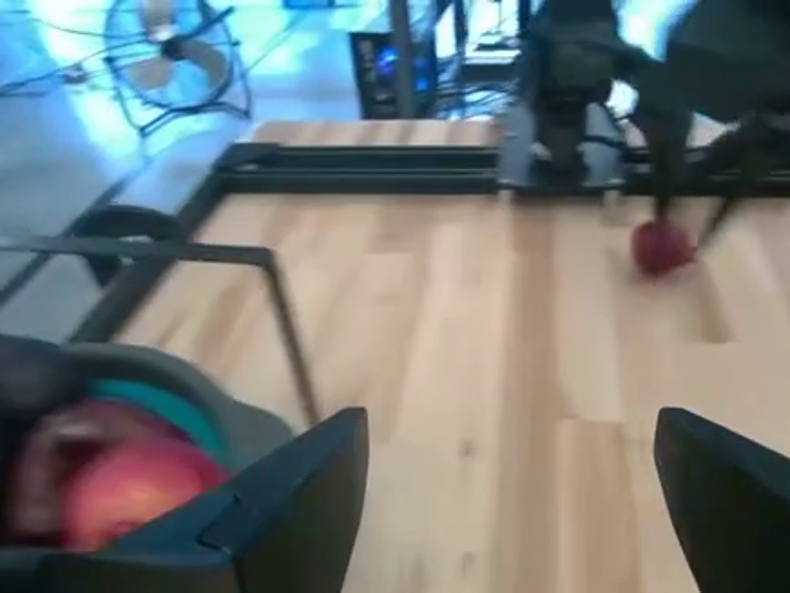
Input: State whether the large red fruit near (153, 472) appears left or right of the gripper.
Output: left
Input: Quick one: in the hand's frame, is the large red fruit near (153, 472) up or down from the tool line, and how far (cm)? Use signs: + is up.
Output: -4.4
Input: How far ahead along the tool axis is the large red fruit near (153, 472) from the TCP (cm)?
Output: 5.4
